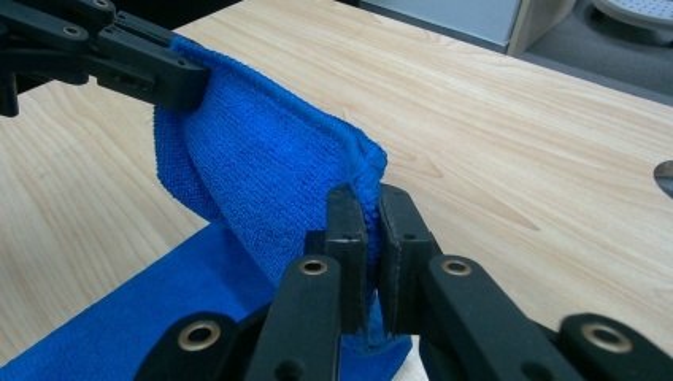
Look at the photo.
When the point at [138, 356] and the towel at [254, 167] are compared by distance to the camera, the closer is the towel at [254, 167].
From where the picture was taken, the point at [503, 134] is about 28.0 centimetres away.
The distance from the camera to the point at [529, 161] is 25.9 centimetres.
